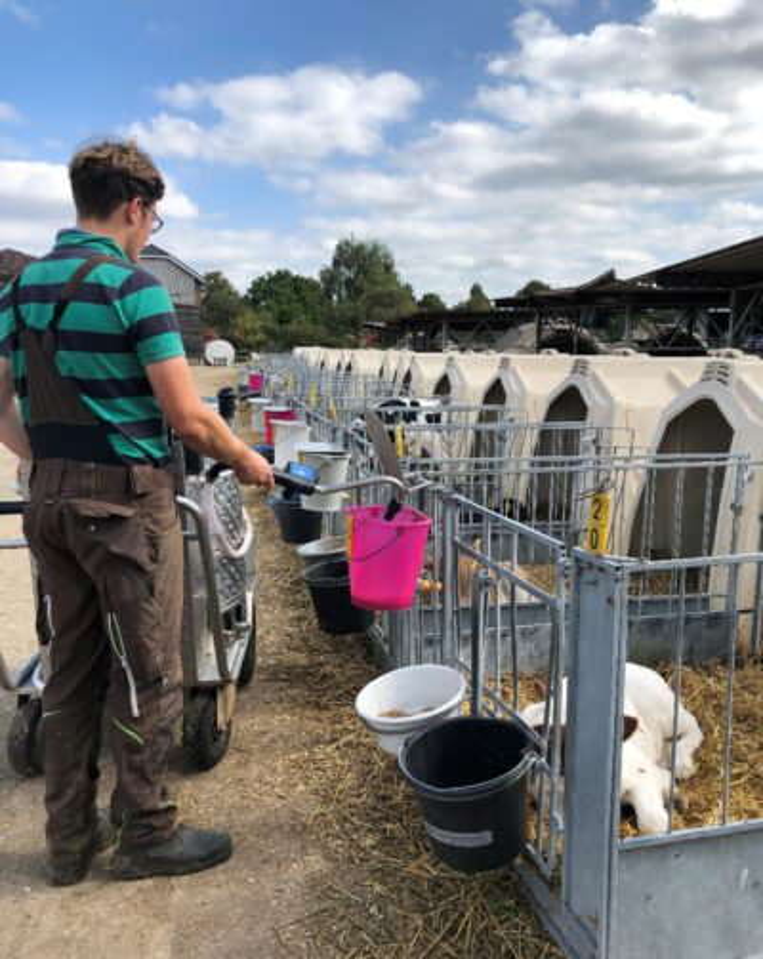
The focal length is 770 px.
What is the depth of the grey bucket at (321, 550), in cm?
498.0
